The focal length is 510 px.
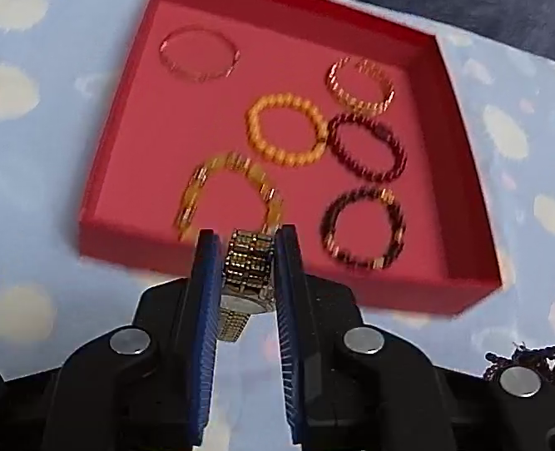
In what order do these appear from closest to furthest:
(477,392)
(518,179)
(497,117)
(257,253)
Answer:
(477,392) → (257,253) → (518,179) → (497,117)

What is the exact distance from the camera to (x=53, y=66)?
0.32 meters

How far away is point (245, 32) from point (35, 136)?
0.645ft

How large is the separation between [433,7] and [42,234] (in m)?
0.91

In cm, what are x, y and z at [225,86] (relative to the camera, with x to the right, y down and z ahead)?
(-3.8, -10.1, 36.3)

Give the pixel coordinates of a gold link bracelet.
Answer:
(247, 281)

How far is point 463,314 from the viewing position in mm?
332

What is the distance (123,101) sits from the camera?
0.31 meters

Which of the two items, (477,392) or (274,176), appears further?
(274,176)

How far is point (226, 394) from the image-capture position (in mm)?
254

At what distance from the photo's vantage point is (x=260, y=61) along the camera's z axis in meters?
0.39

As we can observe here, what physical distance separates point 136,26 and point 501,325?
35.4cm

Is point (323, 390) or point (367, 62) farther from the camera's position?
point (367, 62)

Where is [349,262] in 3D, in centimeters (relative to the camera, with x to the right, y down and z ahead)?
(4.5, 2.4, 32.1)

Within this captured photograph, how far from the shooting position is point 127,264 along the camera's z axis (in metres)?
0.27

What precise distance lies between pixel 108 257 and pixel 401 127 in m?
0.26

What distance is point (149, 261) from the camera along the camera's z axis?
26.2 cm

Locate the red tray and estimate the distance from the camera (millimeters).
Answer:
(462, 144), 354 millimeters

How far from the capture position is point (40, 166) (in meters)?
0.28
